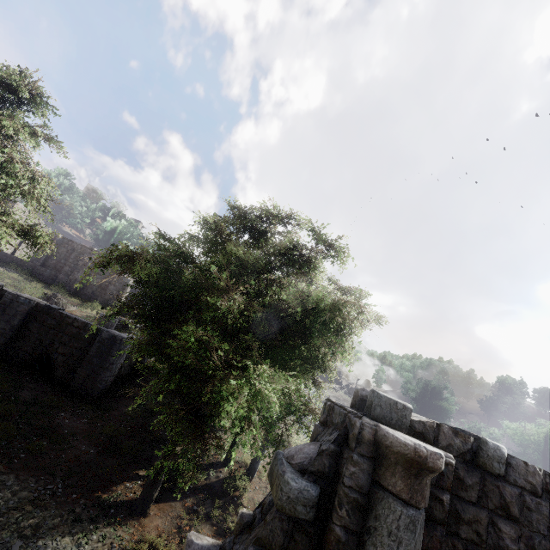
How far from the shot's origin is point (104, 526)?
750 centimetres

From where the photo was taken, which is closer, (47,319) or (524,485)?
(524,485)

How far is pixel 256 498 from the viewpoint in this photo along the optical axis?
34.0ft

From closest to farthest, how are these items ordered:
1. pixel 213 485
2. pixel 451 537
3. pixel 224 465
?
pixel 451 537, pixel 213 485, pixel 224 465

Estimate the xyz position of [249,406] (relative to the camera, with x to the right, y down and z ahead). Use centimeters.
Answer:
(-38, 197, 414)

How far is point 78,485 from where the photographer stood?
27.5 feet

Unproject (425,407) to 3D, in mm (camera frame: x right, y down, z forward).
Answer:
(31552, 27777, 57531)

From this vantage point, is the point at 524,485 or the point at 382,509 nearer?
the point at 382,509

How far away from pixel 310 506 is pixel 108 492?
8781 mm

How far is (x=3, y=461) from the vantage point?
813 centimetres

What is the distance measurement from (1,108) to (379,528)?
16.9m

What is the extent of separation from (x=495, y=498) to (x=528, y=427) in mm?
59020

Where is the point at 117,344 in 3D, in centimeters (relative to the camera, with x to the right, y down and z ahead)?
(-797, 350, 1391)

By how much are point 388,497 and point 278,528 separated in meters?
1.28

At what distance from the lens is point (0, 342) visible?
1315cm

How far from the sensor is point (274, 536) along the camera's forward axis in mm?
3105

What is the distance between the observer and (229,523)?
8.98 m

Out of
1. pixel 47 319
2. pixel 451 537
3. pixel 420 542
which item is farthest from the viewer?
pixel 47 319

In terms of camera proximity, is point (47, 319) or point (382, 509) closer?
point (382, 509)

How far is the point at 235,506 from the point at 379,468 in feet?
30.0

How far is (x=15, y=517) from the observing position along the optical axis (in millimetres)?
6805

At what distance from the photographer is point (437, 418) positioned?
5538cm

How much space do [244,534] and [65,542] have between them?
22.0 ft
